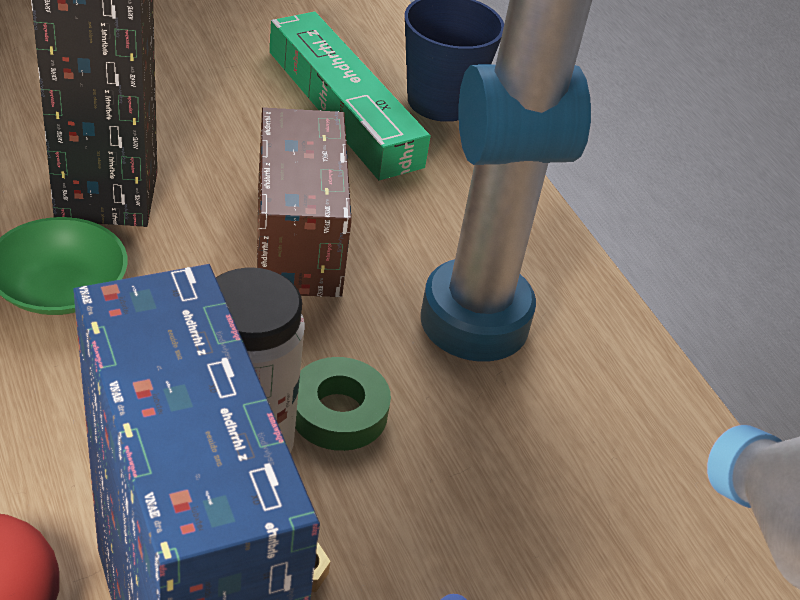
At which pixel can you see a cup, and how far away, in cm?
(443, 61), 100.9 cm

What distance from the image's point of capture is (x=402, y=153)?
3.227ft

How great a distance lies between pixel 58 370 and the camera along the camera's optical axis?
80.3 centimetres

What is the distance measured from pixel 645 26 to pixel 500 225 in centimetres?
195.9

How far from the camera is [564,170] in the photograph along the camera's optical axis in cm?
219.5

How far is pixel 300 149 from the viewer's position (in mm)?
883

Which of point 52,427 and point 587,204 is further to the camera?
point 587,204

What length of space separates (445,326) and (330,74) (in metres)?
0.30

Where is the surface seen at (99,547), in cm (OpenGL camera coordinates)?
(-17.4, -14.3, -69.3)

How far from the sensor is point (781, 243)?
83.36 inches

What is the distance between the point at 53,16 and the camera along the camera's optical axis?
0.79 m

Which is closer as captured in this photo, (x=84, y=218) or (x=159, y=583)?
(x=159, y=583)

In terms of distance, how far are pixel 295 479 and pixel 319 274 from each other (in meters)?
0.39

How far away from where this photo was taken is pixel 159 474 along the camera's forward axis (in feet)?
1.60

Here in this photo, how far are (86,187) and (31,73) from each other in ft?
0.69

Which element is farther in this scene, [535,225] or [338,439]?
[535,225]

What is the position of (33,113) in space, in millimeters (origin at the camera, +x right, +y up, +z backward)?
(-306, 156, -1001)

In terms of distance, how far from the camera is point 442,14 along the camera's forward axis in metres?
1.06
